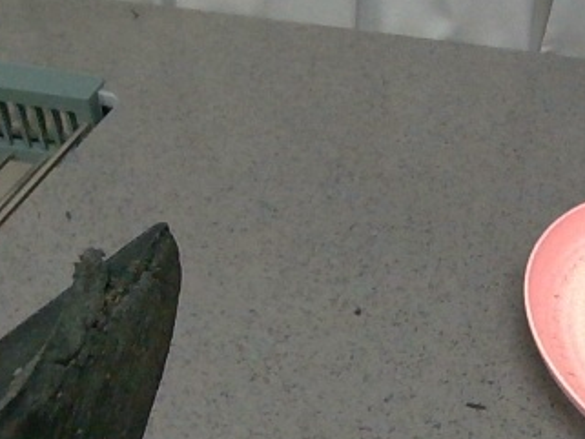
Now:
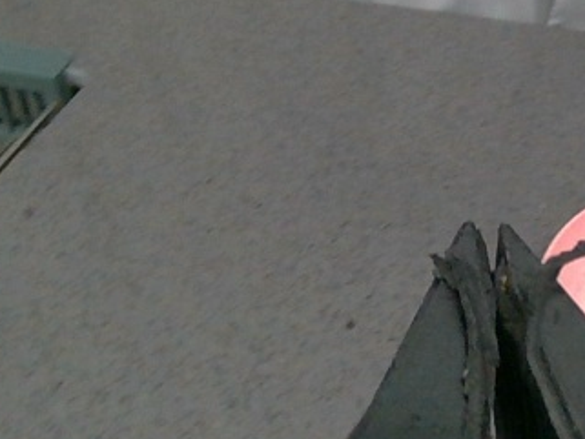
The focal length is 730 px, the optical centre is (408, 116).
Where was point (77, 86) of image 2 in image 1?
[108, 107]
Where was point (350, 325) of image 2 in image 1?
[358, 312]
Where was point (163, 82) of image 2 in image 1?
[186, 103]
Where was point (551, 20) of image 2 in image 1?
[543, 48]
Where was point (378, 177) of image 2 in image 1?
[383, 186]
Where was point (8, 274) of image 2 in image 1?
[51, 267]
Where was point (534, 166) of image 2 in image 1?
[526, 176]
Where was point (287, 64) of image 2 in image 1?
[299, 87]
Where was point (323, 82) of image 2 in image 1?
[333, 103]
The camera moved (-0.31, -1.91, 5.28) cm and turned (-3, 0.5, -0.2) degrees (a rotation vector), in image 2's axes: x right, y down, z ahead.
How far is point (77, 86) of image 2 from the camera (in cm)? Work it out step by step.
Same point in image 1: (108, 107)
Lens distortion: small
With the camera's turn undone = (108, 107) rotated by (3, -0.5, 0.2) degrees = (100, 68)
Parallax in x = 100 - 77 = 23 px
Pixels from centre = 100 - 408 = -308 px
Depth = (focal length * move right - pixels from centre * move ahead) / parallax = (730 * (-0.31) - (-308) * 5.28) / 23 = (-226.3 - (-1626.24)) / 23 = 1399.94 / 23 = 60.9 cm
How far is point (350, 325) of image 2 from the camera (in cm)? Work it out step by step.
Same point in image 1: (358, 312)
Lens distortion: small
With the camera's turn undone = (358, 312) rotated by (3, -0.5, 0.2) degrees = (352, 271)
Parallax in y = 271 - 325 = -54 px
Pixels from centre = 271 - 116 = 155 px
Depth = (focal length * move down - pixels from centre * move ahead) / parallax = (730 * (-1.91) - 155 * 5.28) / (-54) = (-1394.3 - 818.4) / (-54) = -2212.7 / (-54) = 41.0 cm
